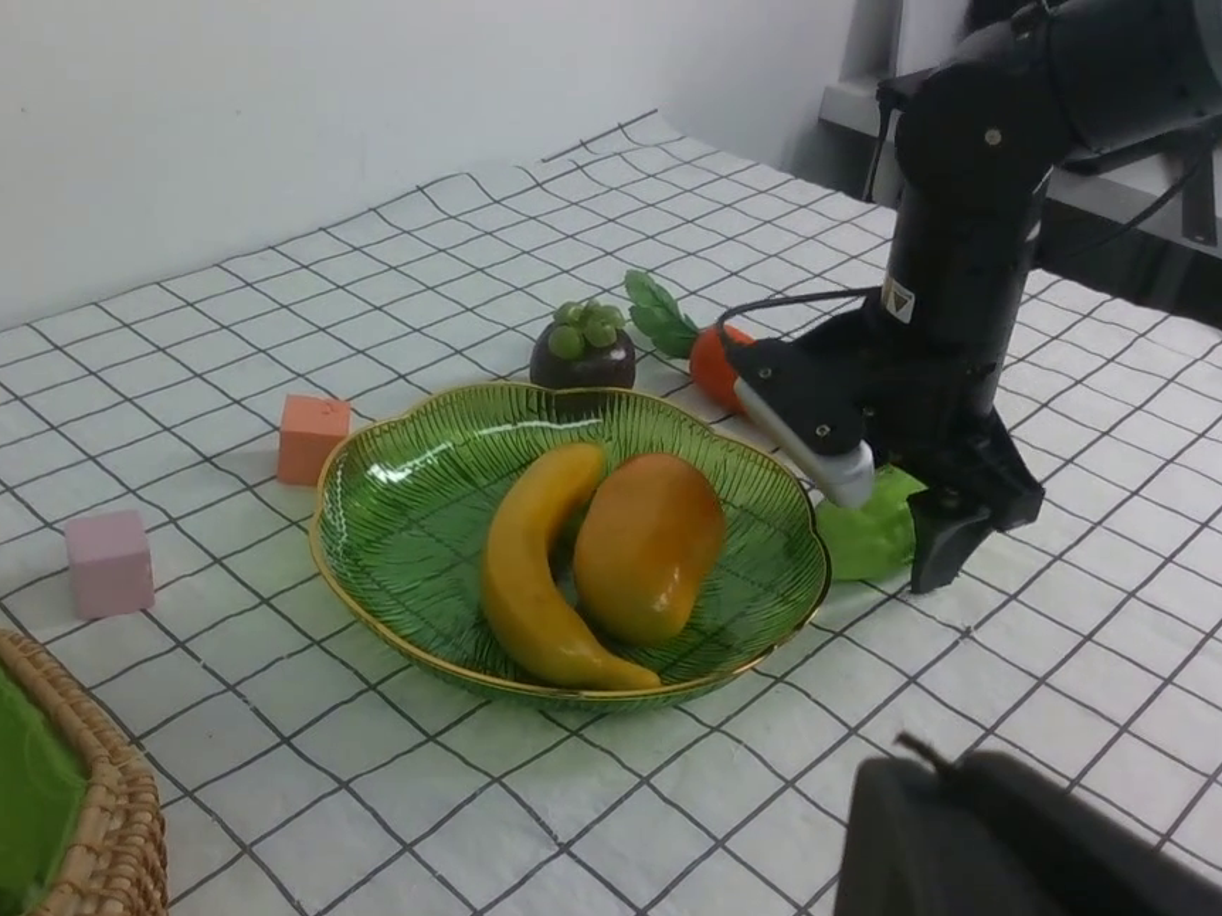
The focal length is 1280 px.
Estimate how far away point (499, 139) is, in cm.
105.2
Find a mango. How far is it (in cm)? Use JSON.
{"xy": [652, 526], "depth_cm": 58.2}
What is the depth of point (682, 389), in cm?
81.0
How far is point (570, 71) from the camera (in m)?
1.068
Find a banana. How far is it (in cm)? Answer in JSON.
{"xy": [539, 628], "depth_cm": 56.4}
